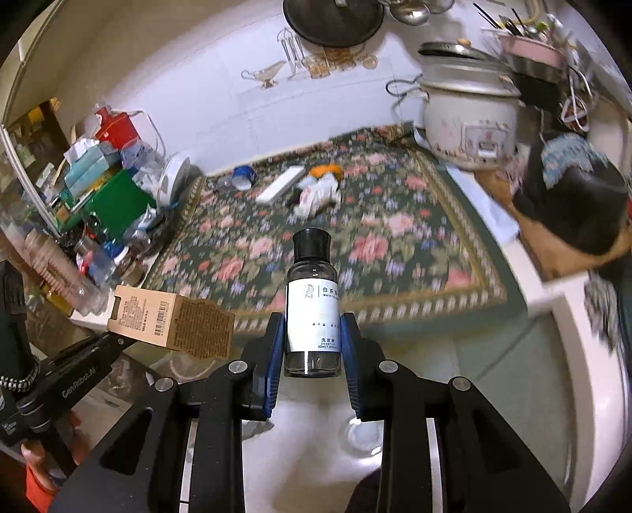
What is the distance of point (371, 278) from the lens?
0.34m

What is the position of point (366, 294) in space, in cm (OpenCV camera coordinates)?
(7.7, 4.7, 32.1)

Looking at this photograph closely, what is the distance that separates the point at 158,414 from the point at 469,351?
0.30 m

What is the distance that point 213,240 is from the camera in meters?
0.53

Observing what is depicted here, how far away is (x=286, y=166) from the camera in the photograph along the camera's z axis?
26.97 inches

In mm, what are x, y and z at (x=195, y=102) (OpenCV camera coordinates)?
(-344, -480, 558)

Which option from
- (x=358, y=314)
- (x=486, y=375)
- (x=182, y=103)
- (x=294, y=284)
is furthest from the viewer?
(x=182, y=103)

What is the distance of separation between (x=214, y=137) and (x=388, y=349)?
2.434 ft

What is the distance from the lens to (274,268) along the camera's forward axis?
1.336ft

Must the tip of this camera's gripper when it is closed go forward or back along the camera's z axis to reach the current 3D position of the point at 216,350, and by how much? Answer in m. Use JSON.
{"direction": "forward", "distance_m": 0.049}

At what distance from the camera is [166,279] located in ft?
1.60

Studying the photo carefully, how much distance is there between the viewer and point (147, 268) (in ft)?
1.81

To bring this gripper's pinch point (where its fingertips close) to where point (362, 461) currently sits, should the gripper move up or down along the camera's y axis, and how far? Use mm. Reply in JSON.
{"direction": "down", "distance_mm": 172}

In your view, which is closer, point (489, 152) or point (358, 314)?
point (358, 314)

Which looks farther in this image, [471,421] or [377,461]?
[377,461]

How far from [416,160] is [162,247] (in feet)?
2.34

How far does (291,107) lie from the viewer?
22.89 inches

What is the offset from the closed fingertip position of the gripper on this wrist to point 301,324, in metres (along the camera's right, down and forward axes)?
(-0.005, -0.008, -0.022)

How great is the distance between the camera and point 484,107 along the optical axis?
298 millimetres

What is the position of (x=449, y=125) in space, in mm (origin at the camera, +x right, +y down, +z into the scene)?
(288, -279, 382)

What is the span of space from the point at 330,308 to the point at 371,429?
189 millimetres

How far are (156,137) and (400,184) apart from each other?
0.79 metres

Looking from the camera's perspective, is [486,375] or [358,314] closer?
[486,375]

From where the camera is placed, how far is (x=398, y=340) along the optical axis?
0.884ft

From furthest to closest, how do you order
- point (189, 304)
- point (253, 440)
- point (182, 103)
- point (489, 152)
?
1. point (182, 103)
2. point (489, 152)
3. point (253, 440)
4. point (189, 304)

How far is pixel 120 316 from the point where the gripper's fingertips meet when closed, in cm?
15.1

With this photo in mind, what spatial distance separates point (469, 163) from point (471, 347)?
1.285 ft
